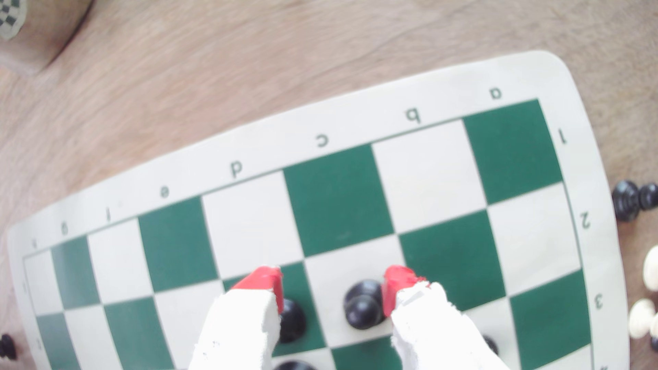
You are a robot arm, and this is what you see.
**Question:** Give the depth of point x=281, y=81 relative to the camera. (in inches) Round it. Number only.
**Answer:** 7

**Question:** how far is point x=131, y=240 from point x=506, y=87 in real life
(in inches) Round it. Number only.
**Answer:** 7

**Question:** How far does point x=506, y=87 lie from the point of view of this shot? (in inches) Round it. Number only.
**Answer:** 6

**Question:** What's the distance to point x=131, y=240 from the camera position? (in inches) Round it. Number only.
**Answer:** 7

